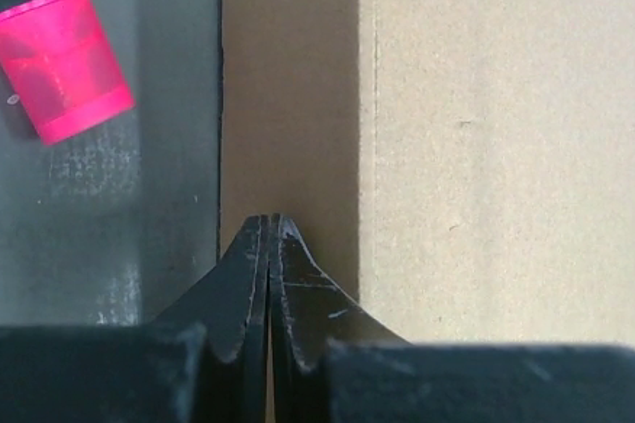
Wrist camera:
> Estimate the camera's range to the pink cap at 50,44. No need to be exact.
About 13 centimeters.
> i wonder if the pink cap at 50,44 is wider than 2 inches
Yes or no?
No.
